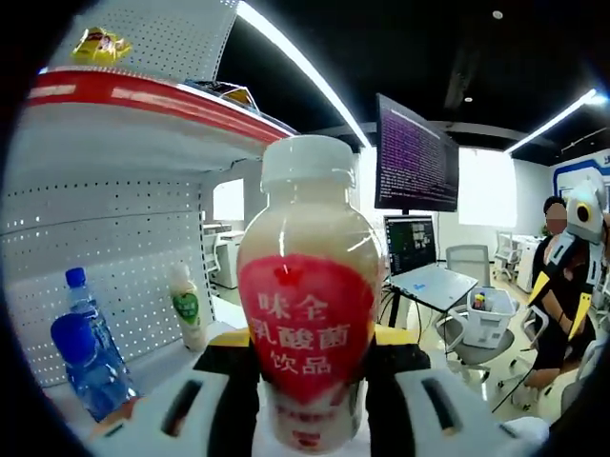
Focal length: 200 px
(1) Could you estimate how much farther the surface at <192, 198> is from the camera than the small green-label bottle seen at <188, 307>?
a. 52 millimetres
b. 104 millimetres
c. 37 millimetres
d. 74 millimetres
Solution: b
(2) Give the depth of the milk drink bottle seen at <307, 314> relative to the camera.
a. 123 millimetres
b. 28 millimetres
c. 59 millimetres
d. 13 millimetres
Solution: c
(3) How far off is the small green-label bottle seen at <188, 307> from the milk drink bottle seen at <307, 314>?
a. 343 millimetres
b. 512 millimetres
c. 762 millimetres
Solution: a
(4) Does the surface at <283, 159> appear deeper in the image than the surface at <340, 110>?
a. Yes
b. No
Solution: b
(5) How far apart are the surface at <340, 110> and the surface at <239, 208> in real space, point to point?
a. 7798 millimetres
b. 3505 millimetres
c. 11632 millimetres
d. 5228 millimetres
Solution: b
